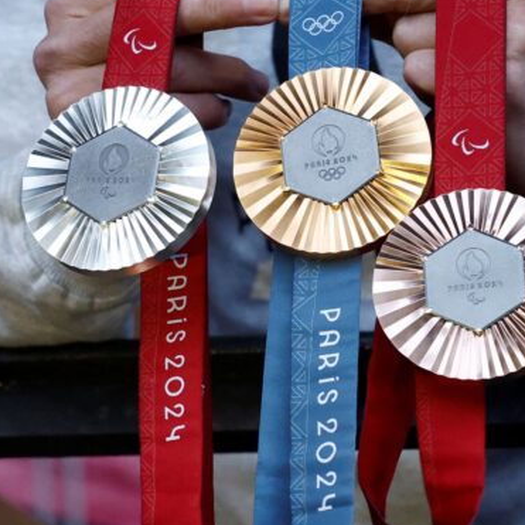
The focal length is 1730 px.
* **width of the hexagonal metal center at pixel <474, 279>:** 42 millimeters.
